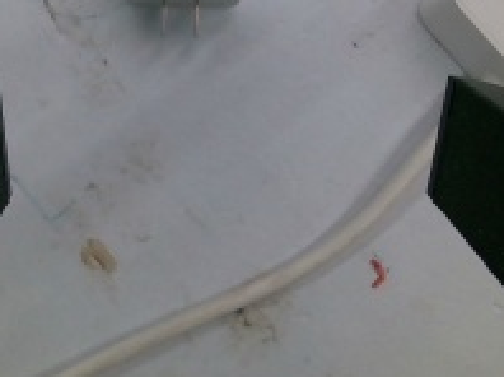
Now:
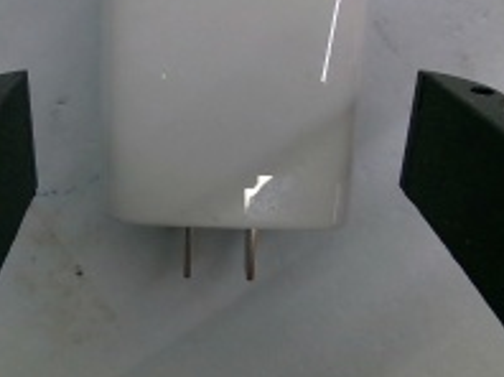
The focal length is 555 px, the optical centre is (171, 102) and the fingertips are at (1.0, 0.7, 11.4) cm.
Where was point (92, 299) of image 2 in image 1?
[112, 78]
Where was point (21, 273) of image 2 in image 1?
[71, 64]
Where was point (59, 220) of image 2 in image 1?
[95, 31]
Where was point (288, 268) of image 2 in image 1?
[221, 51]
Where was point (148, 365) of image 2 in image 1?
[144, 117]
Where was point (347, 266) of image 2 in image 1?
[255, 52]
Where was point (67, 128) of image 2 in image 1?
out of view
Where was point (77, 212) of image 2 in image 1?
[106, 26]
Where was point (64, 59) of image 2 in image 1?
out of view
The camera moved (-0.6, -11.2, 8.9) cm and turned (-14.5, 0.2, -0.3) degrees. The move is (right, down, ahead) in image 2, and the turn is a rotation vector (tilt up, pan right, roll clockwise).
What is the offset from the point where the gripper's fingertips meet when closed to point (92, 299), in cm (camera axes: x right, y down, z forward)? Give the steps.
In image 1: (112, 78)
Lens distortion: small
With the camera's turn undone = (112, 78) rotated by (14.5, -0.2, 0.3) degrees = (108, -68)
Disparity in y = -68 - 299 = -367 px
Pixels from centre = -68 - 102 = -170 px
Depth = (focal length × move down - pixels from centre × move ahead) / disparity = (555 × (-11.2) - (-170) × 8.9) / (-367) = (-6216 - (-1513)) / (-367) = -4703 / (-367) = 12.8 cm
Right of the camera = (x - centre x) × depth / focal length = (92 - 171) × 12.8 / 555 = -1.8 cm
Down from the camera = (y - centre y) × depth / focal length = (299 - 102) × 12.8 / 555 = 4.5 cm
Offset = (right, down, depth) - fingertips = (-1.8, 4.5, 12.8) - (1.0, 0.7, 11.4) = (-2.8, 3.8, 1.4) cm
Between the fingers? no
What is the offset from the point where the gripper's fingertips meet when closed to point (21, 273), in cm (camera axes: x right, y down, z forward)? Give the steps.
In image 1: (71, 64)
Lens distortion: small
With the camera's turn undone = (71, 64) rotated by (14.5, -0.2, 0.3) degrees = (64, -83)
Disparity in y = -83 - 273 = -356 px
Pixels from centre = -83 - 102 = -185 px
Depth = (focal length × move down - pixels from centre × move ahead) / disparity = (555 × (-11.2) - (-185) × 8.9) / (-356) = (-6216 - (-1646.5)) / (-356) = -4569.5 / (-356) = 12.8 cm
Right of the camera = (x - centre x) × depth / focal length = (21 - 171) × 12.8 / 555 = -3.5 cm
Down from the camera = (y - centre y) × depth / focal length = (273 - 102) × 12.8 / 555 = 3.9 cm
Offset = (right, down, depth) - fingertips = (-3.5, 3.9, 12.8) - (1.0, 0.7, 11.4) = (-4.5, 3.2, 1.4) cm
Between the fingers? no
